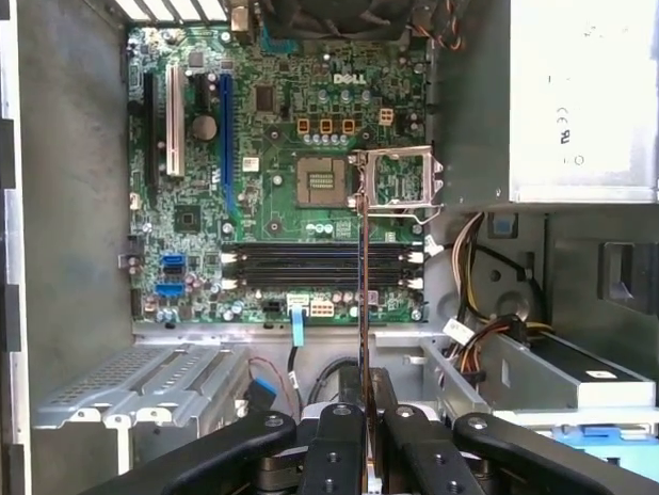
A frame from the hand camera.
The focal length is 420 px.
Seen from the camera, the spot at column 545, row 192 lies at a depth of two hundred nine millimetres.
Between the spot at column 111, row 261 and the spot at column 66, row 418, the greater distance from the camera belongs to the spot at column 111, row 261.
The camera is separated from the spot at column 197, row 218 by three hundred forty-nine millimetres.
The distance from the camera to the spot at column 47, row 440 is two hundred fifty-one millimetres.
